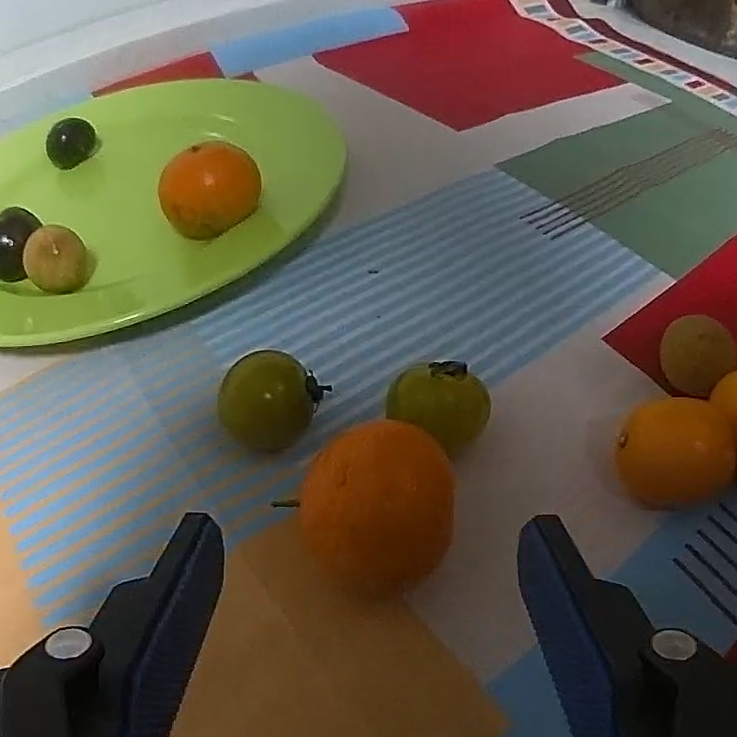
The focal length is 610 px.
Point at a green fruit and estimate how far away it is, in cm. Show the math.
Pixel: (446, 400)
Edge pixels: (400, 375), (486, 425)
Size in pixels = sqrt((486 - 400)^2 + (425 - 375)^2) = 99 px
Real size ≈ 2.7 cm
Distance = focal length * real size / size in pixels = 610 * 2.7 / 99 = 16.6 cm
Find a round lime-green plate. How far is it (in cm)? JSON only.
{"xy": [146, 270], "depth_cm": 22.6}
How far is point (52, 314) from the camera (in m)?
0.197
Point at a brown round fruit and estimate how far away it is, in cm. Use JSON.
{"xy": [52, 256], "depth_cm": 20.6}
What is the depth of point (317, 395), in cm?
17.3
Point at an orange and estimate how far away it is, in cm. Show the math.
Pixel: (379, 491)
Edge pixels: (376, 421), (376, 594)
Size in pixels = 594 - 421 = 173 px
Real size ≈ 3.9 cm
Distance = focal length * real size / size in pixels = 610 * 3.9 / 173 = 13.8 cm
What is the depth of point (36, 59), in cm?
31.5
